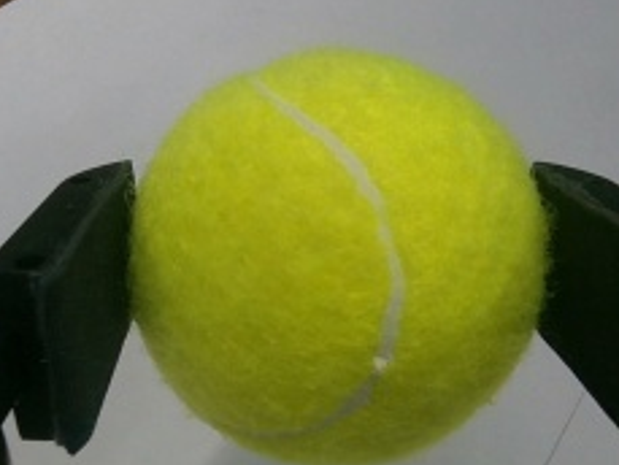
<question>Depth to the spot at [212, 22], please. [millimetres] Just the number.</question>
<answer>284</answer>
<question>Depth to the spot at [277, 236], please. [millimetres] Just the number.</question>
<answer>62</answer>
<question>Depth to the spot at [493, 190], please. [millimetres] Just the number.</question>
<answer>68</answer>
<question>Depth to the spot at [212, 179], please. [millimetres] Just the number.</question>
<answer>66</answer>
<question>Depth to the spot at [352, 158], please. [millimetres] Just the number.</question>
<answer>62</answer>
